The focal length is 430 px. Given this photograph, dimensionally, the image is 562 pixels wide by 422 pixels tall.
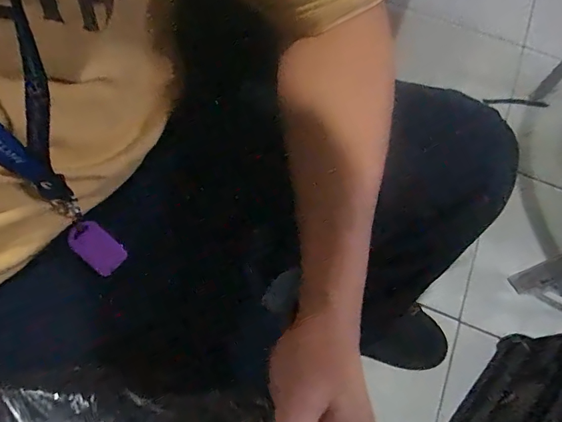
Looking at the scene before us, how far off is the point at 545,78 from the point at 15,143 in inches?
48.33

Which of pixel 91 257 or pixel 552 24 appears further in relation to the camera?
pixel 552 24

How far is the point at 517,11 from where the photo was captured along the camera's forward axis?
118.9 cm

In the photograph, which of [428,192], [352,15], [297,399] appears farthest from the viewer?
[428,192]

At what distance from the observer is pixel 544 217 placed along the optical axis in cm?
100.2

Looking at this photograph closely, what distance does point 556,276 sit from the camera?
0.930 meters

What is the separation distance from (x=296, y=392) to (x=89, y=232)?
0.213 m

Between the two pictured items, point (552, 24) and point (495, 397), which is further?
point (552, 24)

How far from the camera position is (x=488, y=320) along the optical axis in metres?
0.883

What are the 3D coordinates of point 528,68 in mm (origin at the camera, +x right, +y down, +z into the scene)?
(654, -376, 1128)

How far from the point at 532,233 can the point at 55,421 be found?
3.374 ft

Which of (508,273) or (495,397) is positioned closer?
(495,397)

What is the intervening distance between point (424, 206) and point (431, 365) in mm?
449

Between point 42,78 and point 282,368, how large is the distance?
0.726 ft

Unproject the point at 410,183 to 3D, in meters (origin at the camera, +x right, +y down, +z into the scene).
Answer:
(0.170, -0.036, 0.561)

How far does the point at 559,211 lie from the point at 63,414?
3.568 feet

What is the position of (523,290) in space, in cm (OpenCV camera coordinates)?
(52.3, 17.1, 92.2)

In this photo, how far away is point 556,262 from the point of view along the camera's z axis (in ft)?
3.158

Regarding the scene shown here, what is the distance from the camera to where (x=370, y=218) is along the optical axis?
32.6cm

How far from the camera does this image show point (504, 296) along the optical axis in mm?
905

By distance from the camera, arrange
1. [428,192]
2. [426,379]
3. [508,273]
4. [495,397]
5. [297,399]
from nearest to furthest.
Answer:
[297,399] < [428,192] < [495,397] < [426,379] < [508,273]

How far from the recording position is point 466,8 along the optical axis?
1.234m

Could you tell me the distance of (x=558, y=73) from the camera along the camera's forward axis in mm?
1065
